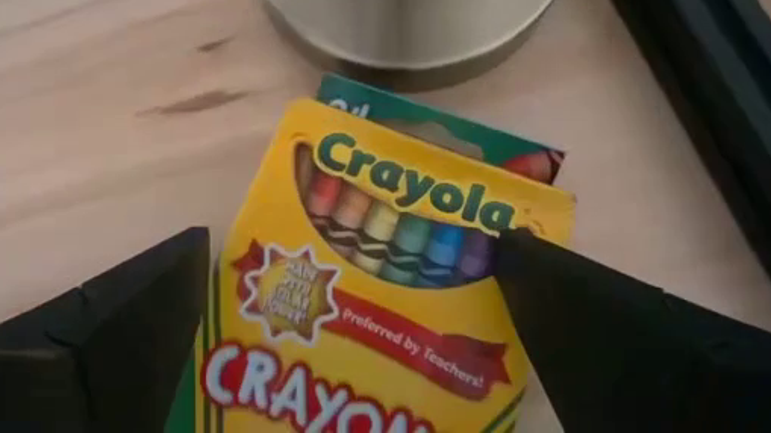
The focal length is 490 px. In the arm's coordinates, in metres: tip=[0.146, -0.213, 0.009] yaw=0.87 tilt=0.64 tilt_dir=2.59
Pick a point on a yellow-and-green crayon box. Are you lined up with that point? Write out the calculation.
Yellow-and-green crayon box: pixel (356, 341)
Where the gripper would land if lowered straight down: (364, 248)
Gap right in the picture ≈ -0.002 m
Gap up in the picture ≈ -0.020 m
Picture right, in the arm's axes = (cos(yaw), sin(yaw)) = (cos(0.87), sin(0.87)) = (0.645, 0.764)
Picture up, in the arm's axes = (-sin(yaw), cos(yaw)) = (-0.764, 0.645)
Move = gap right · picture right + gap up · picture up = -0.002 · (0.645, 0.764) + (-0.020) · (-0.764, 0.645) = (0.014, -0.014) m
Target = tip + move = (0.146, -0.213) + (0.014, -0.014) = (0.160, -0.227) m
Length of the move = √(0.014² + (-0.014)²) = 0.01980 m
Lined up (within 0.02 m)? 0.01980 < 0.02, so yes
